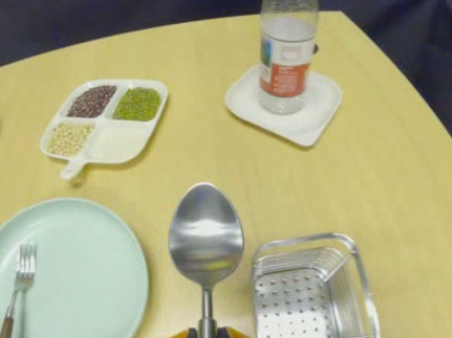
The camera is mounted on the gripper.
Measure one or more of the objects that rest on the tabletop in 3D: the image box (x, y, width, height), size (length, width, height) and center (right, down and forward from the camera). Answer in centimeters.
- white divided tray: [40, 78, 129, 102], [15.7, 15.3, 1.7], [-15.6, -5.6, 42.3] cm

